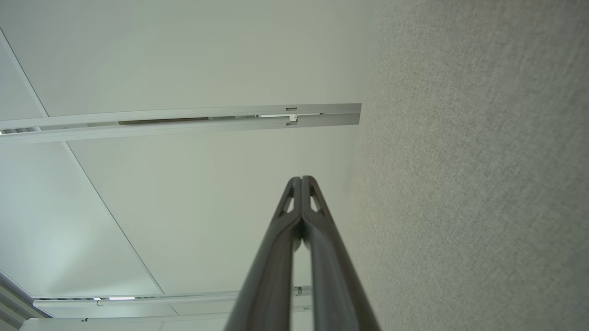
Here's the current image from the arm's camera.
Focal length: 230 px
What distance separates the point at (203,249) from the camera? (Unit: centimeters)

103

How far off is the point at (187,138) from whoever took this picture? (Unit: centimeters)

74

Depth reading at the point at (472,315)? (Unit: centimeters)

16

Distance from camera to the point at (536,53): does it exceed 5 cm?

yes

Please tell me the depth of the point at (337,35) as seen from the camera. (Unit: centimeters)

60

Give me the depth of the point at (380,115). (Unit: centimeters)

30

